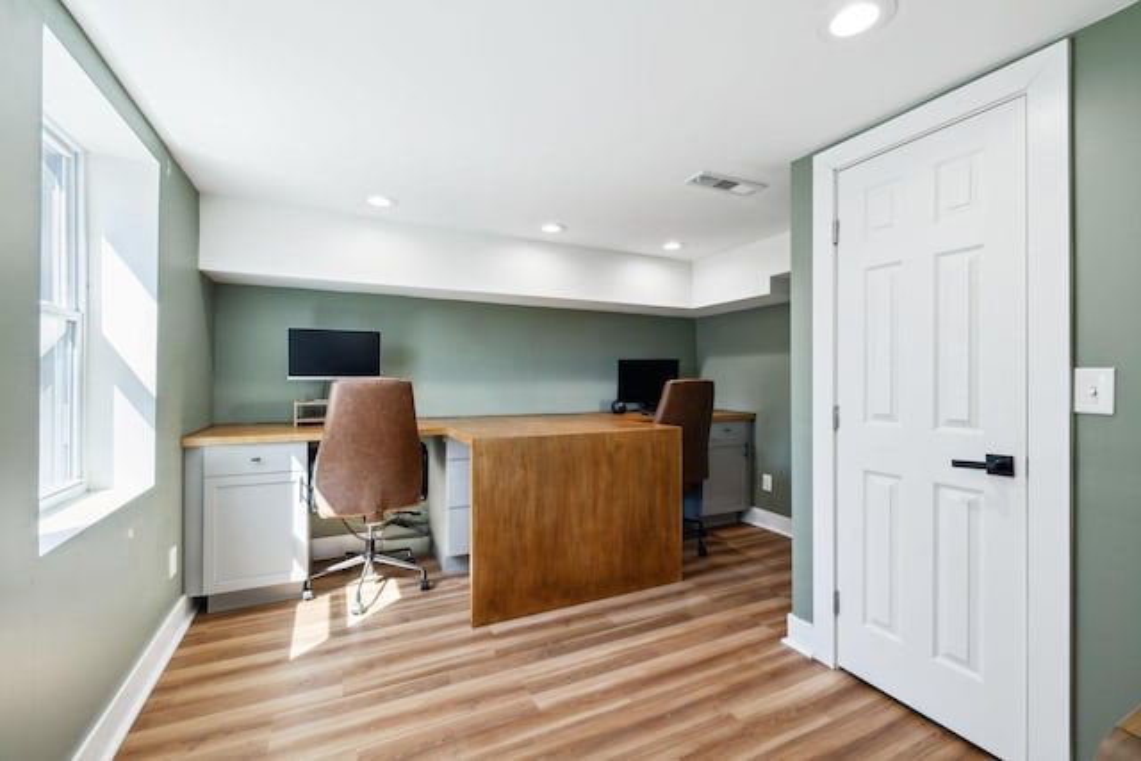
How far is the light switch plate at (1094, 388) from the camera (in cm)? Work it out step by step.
Endpoints: (1094, 367), (1094, 415)
Physical span ~ 13.4 cm
Span in the image = 415 - 367 = 48 px
Focal length ~ 490 px
Depth = focal length * physical span / span in the image = 490 * 13.4 / 48 = 136.8 cm
